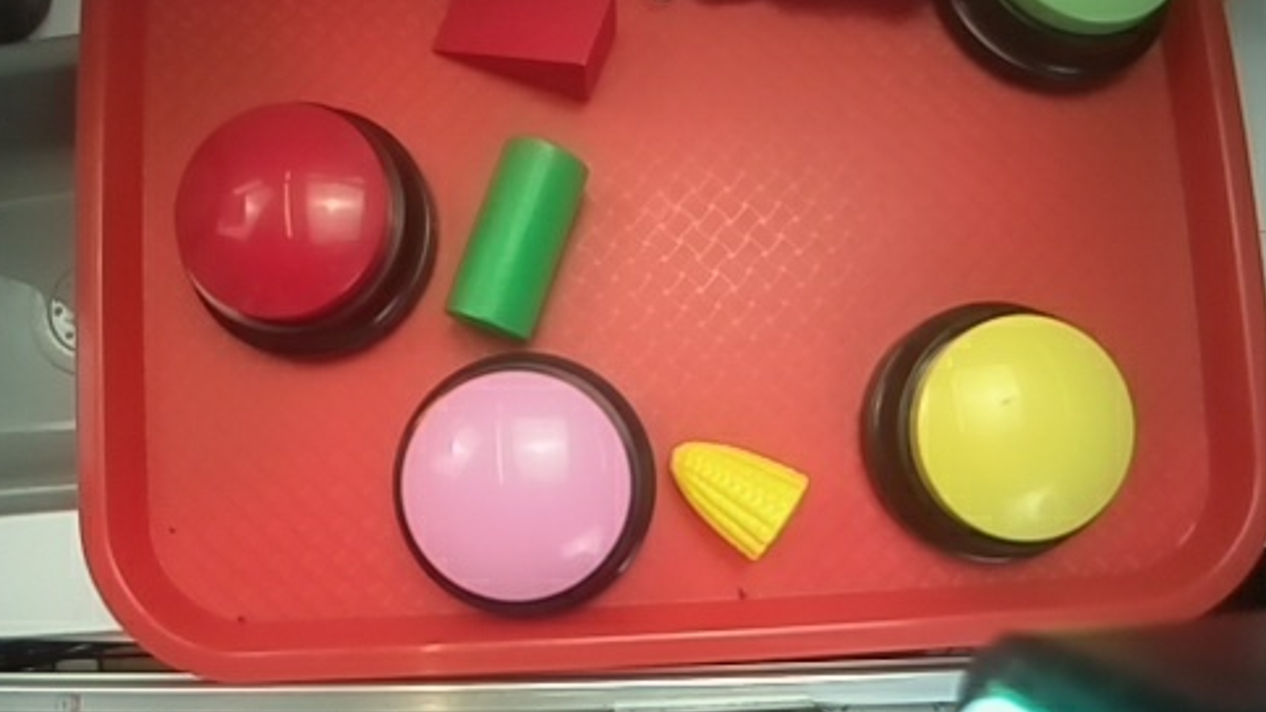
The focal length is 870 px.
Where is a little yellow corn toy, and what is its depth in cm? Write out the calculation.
Position in the image: (741, 501)
Opposite edges: (679, 445), (786, 525)
Span in pixels = sqrt((786 - 679)**2 + (525 - 445)**2) = 134 px
Real span ~ 4.6 cm
Distance from the camera = focal length * real span / span in pixels = 870 * 4.6 / 134 = 29.9 cm
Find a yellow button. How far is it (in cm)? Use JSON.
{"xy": [1026, 427], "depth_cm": 27.8}
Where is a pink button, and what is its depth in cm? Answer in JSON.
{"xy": [521, 477], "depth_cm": 27.2}
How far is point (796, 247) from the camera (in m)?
0.32
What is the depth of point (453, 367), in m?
0.32
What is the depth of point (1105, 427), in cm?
27.9
